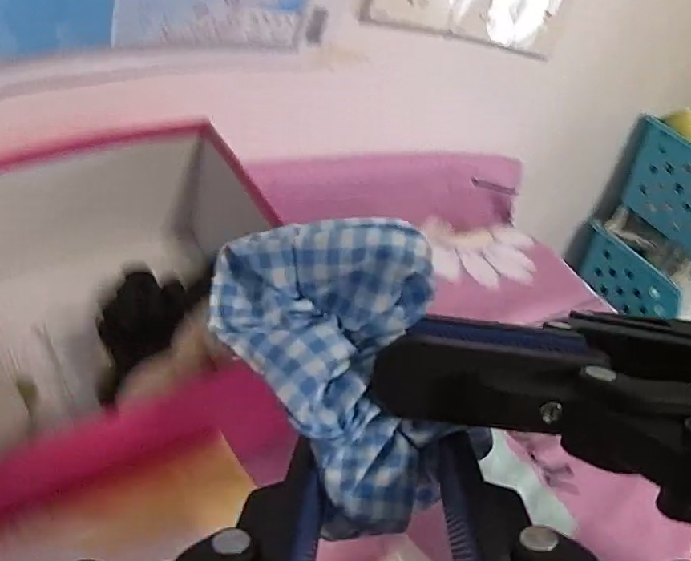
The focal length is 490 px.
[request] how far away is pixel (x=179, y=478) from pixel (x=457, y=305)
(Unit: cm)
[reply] 27.1cm
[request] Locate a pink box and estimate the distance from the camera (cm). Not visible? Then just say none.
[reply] (x=24, y=470), 13.4cm
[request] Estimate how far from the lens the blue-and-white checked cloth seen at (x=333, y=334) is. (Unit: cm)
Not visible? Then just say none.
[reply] 10.3cm
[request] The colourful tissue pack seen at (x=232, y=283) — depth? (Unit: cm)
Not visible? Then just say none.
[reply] none
